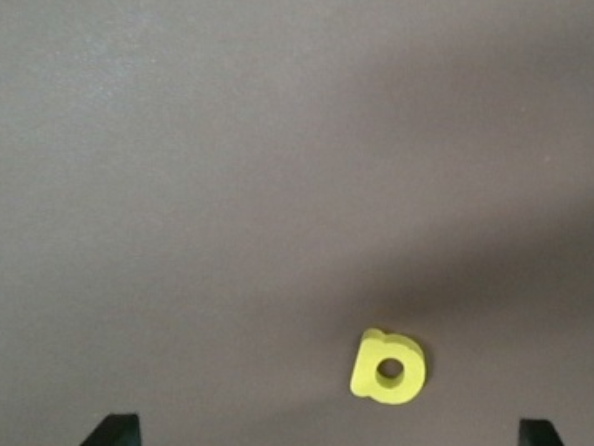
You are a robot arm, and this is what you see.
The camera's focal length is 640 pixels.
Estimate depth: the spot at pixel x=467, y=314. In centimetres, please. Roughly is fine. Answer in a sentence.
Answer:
The distance between the lens and the spot at pixel x=467, y=314 is 22 cm.
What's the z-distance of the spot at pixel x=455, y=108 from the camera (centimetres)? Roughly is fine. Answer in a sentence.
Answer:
The distance between the lens and the spot at pixel x=455, y=108 is 21 cm.
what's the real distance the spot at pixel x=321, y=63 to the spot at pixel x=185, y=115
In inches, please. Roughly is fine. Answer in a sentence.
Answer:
The straight-line distance between the spot at pixel x=321, y=63 and the spot at pixel x=185, y=115 is 2 in.
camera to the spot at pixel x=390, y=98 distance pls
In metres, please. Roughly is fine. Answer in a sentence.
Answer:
The depth of the spot at pixel x=390, y=98 is 0.21 m.
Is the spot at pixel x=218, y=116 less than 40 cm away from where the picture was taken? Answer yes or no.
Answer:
yes
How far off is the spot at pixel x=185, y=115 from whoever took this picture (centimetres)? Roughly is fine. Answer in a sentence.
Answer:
Looking through the camera, the spot at pixel x=185, y=115 is about 22 cm away.
